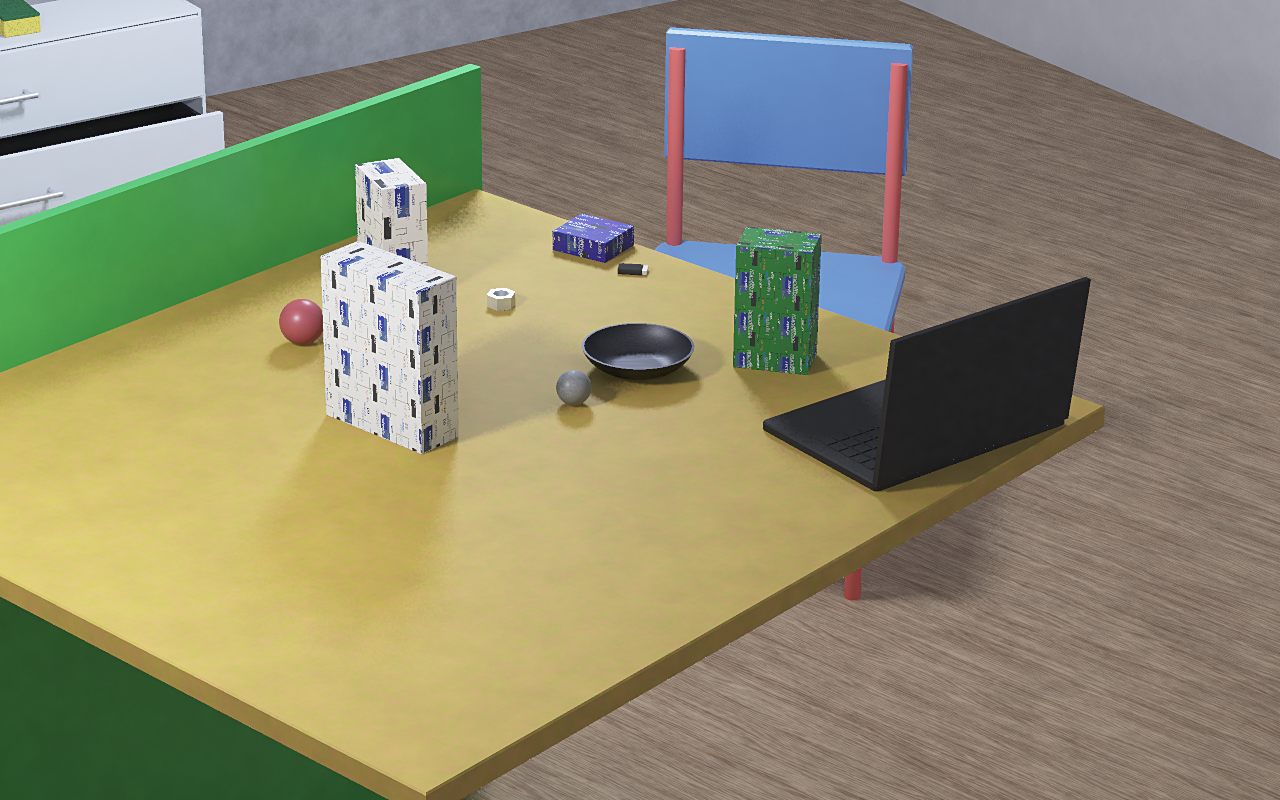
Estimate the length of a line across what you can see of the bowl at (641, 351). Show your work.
Real size ≈ 13.3 cm
Edge pixels: (583, 351), (692, 351)
Size in pixels = 692 - 583 = 109 px
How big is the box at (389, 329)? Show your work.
Real size ≈ 22.1 cm
Edge pixels: (388, 252), (391, 441)
Size in pixels = √((391 - 388)² + (441 - 252)²) = 189 px
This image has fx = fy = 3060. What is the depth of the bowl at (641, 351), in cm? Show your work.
Depth = focal length · real size / size in pixels = 3060 · 13.3 / 109 = 373.4 cm
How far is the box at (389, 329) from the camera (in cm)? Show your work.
Depth = focal length · real size / size in pixels = 3060 · 22.1 / 189 = 357.8 cm
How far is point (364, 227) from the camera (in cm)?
391.0
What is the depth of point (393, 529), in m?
3.35
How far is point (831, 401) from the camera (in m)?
3.63
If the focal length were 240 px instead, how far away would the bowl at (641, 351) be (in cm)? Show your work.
Depth = focal length · real size / size in pixels = 240 · 13.3 / 109 = 29.3 cm
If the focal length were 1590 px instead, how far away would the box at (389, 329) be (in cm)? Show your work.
Depth = focal length · real size / size in pixels = 1590 · 22.1 / 189 = 185.9 cm
